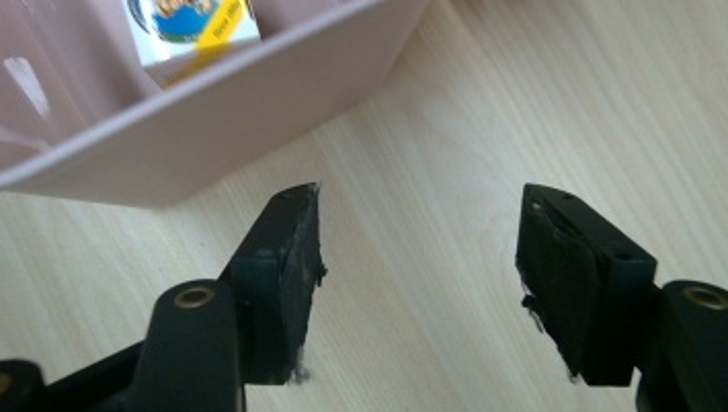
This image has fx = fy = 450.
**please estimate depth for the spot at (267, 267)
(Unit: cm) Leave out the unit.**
7.2

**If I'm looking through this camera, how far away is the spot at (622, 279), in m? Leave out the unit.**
0.068

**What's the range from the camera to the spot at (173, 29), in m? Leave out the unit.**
0.164

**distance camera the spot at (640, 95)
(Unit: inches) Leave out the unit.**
10.2

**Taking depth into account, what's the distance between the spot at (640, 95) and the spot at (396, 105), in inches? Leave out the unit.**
6.0

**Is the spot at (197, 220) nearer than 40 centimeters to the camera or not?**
yes

